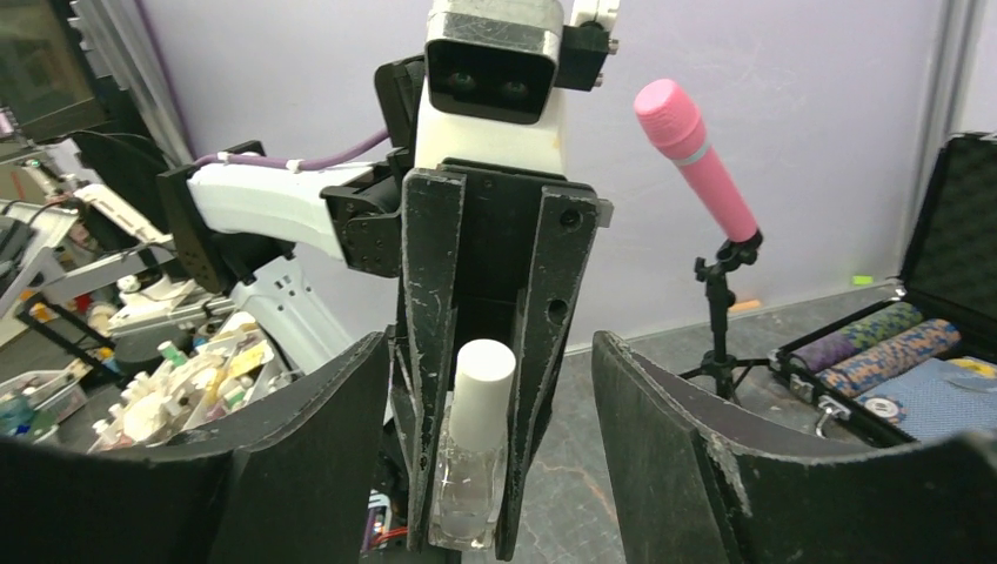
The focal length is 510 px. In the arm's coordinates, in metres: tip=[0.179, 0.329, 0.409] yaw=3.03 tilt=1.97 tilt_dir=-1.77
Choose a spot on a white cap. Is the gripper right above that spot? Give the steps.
White cap: pixel (486, 358)
Where the gripper would land: (515, 433)
Offset right in the image ≈ -0.001 m
Offset up in the image ≈ -0.013 m, ignoring height (the point only appears above the landing spot because of the viewpoint)
Image right, in the arm's axes = (cos(yaw), sin(yaw)) = (cos(3.03), sin(3.03)) = (-0.994, 0.111)
Image up, in the arm's axes = (-sin(yaw), cos(yaw)) = (-0.111, -0.994)
Move = offset right * image right + offset up * image up = -0.001 * (-0.994, 0.111) + (-0.013) * (-0.111, -0.994) = (0.002, 0.013) m
New position = tip + move = (0.179, 0.329) + (0.002, 0.013) = (0.181, 0.342) m
Distance to move = sqrt(0.002^2 + 0.013^2) = 0.013 m
Lined up (within 0.02 m)? 0.013 < 0.02, so yes
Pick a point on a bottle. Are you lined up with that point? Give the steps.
Bottle: pixel (468, 478)
Where the gripper would land: (515, 433)
Offset right in the image ≈ -0.014 m
Offset up in the image ≈ -0.020 m
Image right, in the arm's axes = (cos(yaw), sin(yaw)) = (cos(3.03), sin(3.03)) = (-0.994, 0.111)
Image up, in the arm's axes = (-sin(yaw), cos(yaw)) = (-0.111, -0.994)
Move = offset right * image right + offset up * image up = -0.014 * (-0.994, 0.111) + (-0.020) * (-0.111, -0.994) = (0.016, 0.018) m
New position = tip + move = (0.179, 0.329) + (0.016, 0.018) = (0.195, 0.347) m
Distance to move = sqrt(0.016^2 + 0.018^2) = 0.024 m
Lined up (within 0.02 m)? 0.024 >= 0.02, so no
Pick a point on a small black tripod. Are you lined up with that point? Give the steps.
Small black tripod: pixel (738, 253)
Where the gripper would land: (515, 433)
Offset right in the image ≈ 0.216 m
Offset up in the image ≈ 0.348 m
Image right, in the arm's axes = (cos(yaw), sin(yaw)) = (cos(3.03), sin(3.03)) = (-0.994, 0.111)
Image up, in the arm's axes = (-sin(yaw), cos(yaw)) = (-0.111, -0.994)
Move = offset right * image right + offset up * image up = 0.216 * (-0.994, 0.111) + 0.348 * (-0.111, -0.994) = (-0.253, -0.322) m
New position = tip + move = (0.179, 0.329) + (-0.253, -0.322) = (-0.074, 0.007) m
Distance to move = sqrt((-0.253)^2 + (-0.322)^2) = 0.410 m
Lined up (within 0.02 m)? 0.410 >= 0.02, so no
